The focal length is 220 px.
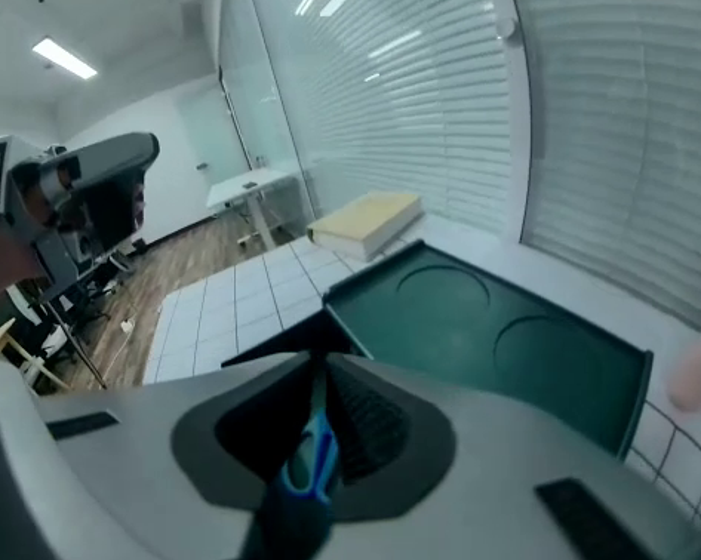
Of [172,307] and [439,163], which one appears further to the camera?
[439,163]

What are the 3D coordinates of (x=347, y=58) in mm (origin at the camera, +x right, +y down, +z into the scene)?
(10, -597, 433)

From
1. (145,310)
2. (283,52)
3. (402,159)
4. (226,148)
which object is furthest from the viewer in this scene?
(226,148)

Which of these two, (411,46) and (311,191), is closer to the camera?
(411,46)

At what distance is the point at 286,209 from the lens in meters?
2.044

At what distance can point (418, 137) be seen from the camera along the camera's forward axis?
0.433 meters

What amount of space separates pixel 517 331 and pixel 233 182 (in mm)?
2277

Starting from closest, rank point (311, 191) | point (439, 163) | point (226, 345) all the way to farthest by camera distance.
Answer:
point (226, 345) < point (439, 163) < point (311, 191)

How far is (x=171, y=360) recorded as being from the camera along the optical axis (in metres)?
0.266

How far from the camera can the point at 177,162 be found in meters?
2.948

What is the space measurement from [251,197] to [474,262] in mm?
1520

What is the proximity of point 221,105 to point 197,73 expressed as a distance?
755 mm

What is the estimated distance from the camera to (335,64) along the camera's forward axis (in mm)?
479

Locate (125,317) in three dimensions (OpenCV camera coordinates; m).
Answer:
(-2.474, 0.537, 1.801)

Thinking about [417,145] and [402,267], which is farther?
[417,145]

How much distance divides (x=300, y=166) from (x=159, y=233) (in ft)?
13.757

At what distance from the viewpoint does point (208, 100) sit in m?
2.635

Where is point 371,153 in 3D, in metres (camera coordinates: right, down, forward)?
(0.070, -0.375, 0.603)

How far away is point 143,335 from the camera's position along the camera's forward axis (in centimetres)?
157.9

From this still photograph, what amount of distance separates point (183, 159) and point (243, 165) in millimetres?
1161

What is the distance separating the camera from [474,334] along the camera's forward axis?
0.159 m

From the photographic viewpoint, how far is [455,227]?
16.81 inches
